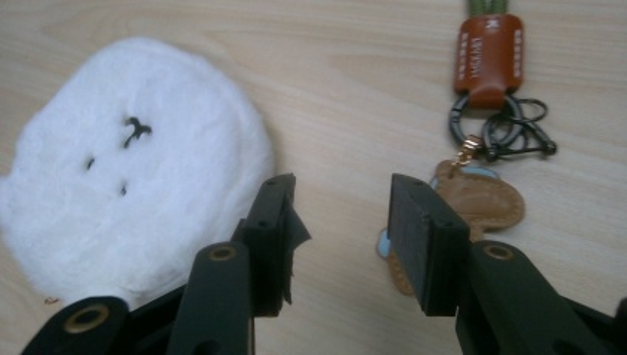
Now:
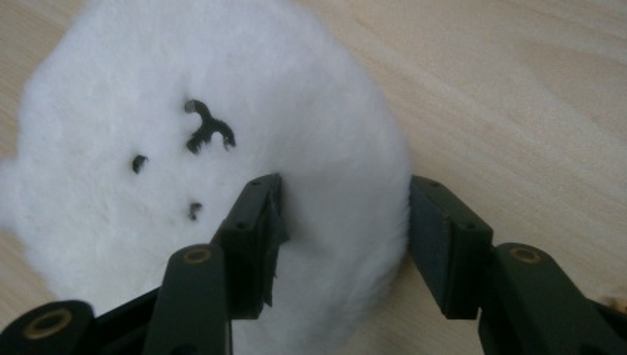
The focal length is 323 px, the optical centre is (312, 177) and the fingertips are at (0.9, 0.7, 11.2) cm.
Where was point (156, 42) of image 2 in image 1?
[109, 86]
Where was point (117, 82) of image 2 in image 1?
[82, 114]
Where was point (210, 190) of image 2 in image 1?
[135, 170]
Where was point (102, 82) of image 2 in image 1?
[73, 115]
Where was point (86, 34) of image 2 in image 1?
[67, 90]
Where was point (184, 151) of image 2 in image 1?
[119, 147]
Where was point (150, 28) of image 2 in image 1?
[105, 79]
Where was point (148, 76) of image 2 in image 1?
[102, 107]
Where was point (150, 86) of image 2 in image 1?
[103, 112]
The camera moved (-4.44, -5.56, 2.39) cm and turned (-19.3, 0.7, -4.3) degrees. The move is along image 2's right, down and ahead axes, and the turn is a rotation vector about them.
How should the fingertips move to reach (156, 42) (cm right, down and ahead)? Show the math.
In image 1: (109, 86)
Lens distortion: small
Without the rotation = (109, 86) rotated by (19.3, -0.7, 4.3) degrees = (78, -71)
Disparity in y = -71 − 42 = -113 px
Pixels from centre = -71 − 177 = -248 px
Depth = (focal length × move down − pixels from centre × move ahead) ÷ disparity = (323 × (-5.56) − (-248) × 2.39) ÷ (-113) = (-1795.88 − (-592.72)) ÷ (-113) = -1203.16 ÷ (-113) = 10.6 cm
Right of the camera = (x − centre x) × depth ÷ focal length = (156 − 312) × 10.6 ÷ 323 = -5.1 cm
Down from the camera = (y − centre y) × depth ÷ focal length = (42 − 177) × 10.6 ÷ 323 = -4.4 cm
From the fingertips = (right, down, depth) − fingertips = (-5.1, -4.4, 10.6) − (0.9, 0.7, 11.2) = (-6.0, -5.1, -0.6) cm
Between the fingers? no
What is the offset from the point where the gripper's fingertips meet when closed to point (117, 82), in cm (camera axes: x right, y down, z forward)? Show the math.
In image 1: (82, 114)
Lens distortion: small
Without the rotation = (82, 114) rotated by (19.3, -0.7, 4.3) degrees = (52, -35)
Disparity in y = -35 − 82 = -117 px
Pixels from centre = -35 − 177 = -212 px
Depth = (focal length × move down − pixels from centre × move ahead) ÷ disparity = (323 × (-5.56) − (-212) × 2.39) ÷ (-117) = (-1795.88 − (-506.68)) ÷ (-117) = -1289.2 ÷ (-117) = 11.0 cm
Right of the camera = (x − centre x) × depth ÷ focal length = (117 − 312) × 11.0 ÷ 323 = -6.6 cm
Down from the camera = (y − centre y) × depth ÷ focal length = (82 − 177) × 11.0 ÷ 323 = -3.2 cm
From the fingertips = (right, down, depth) − fingertips = (-6.6, -3.2, 11.0) − (0.9, 0.7, 11.2) = (-7.5, -3.9, -0.2) cm
Between the fingers? no
